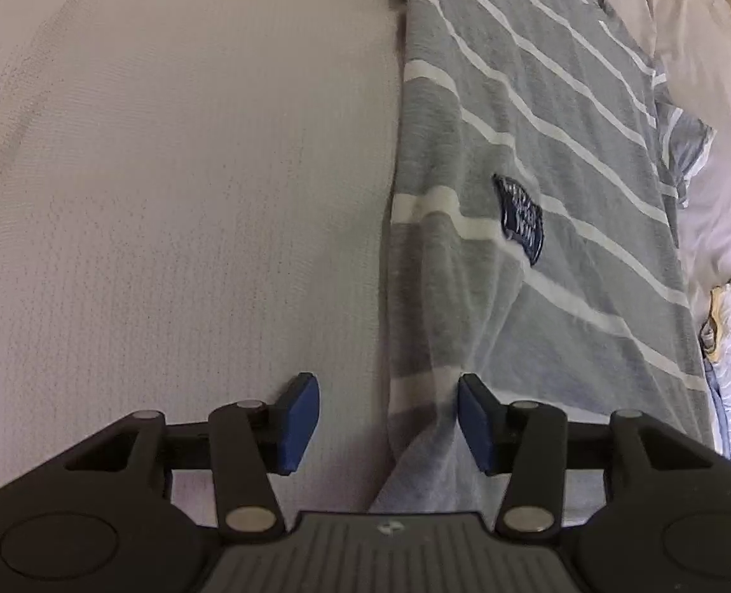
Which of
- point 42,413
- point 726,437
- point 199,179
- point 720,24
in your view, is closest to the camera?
point 42,413

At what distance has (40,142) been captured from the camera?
137 mm

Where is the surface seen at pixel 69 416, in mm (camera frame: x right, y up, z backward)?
(-99, -40, -133)

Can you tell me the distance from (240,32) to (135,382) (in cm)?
15.6

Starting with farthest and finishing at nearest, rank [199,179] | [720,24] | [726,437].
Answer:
[720,24] > [726,437] > [199,179]

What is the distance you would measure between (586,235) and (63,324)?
0.328 meters

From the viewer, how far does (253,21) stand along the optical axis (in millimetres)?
193

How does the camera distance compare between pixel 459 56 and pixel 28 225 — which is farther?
pixel 459 56

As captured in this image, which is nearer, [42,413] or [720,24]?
[42,413]

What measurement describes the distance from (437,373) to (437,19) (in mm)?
216

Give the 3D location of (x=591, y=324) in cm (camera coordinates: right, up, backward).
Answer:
(15.0, -2.0, -29.3)

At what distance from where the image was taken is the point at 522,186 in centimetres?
26.5

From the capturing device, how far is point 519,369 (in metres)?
0.239

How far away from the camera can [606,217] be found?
0.354 metres

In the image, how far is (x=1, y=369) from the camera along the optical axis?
0.399 ft

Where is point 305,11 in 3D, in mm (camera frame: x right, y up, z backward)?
(-33, 144, -210)

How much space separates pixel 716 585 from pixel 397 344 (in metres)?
0.163

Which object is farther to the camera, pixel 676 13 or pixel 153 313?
pixel 676 13

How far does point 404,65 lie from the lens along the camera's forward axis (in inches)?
9.34

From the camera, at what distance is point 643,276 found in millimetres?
377

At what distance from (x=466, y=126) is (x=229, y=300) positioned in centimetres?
16.6

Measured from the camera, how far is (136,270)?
15.4 centimetres

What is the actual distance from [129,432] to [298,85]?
16.9cm
